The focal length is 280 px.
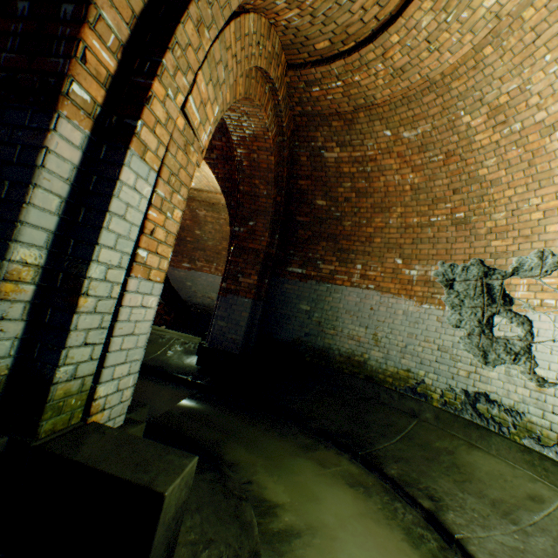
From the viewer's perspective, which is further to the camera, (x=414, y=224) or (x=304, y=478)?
(x=414, y=224)

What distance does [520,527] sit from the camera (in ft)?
8.22

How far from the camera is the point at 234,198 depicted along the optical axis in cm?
622

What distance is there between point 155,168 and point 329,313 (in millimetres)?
4564

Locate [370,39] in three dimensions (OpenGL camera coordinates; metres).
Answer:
(1.04, 2.71, -3.15)

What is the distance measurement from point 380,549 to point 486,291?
3.50 meters

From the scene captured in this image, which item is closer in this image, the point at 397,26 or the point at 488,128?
the point at 397,26

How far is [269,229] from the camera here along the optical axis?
5.62 meters

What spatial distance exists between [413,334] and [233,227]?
13.3ft

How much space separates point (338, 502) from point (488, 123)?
15.3 ft

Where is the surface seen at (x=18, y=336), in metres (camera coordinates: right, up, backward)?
(-1.30, -0.29, -1.39)

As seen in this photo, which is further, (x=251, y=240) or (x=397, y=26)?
(x=251, y=240)

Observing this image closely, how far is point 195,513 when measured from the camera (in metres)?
1.88

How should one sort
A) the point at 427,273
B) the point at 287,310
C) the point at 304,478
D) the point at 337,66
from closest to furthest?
1. the point at 304,478
2. the point at 337,66
3. the point at 427,273
4. the point at 287,310

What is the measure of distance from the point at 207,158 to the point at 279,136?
192 centimetres

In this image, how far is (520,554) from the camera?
2215mm

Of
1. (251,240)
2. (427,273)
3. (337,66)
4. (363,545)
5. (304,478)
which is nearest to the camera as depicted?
(363,545)

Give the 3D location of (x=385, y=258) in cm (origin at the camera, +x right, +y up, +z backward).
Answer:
(203, 39, -531)

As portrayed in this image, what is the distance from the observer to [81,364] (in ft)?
5.06

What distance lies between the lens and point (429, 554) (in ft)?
7.23

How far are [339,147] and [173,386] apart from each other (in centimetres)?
495

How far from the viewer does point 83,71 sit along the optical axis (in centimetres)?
139

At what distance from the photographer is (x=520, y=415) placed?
3377 mm
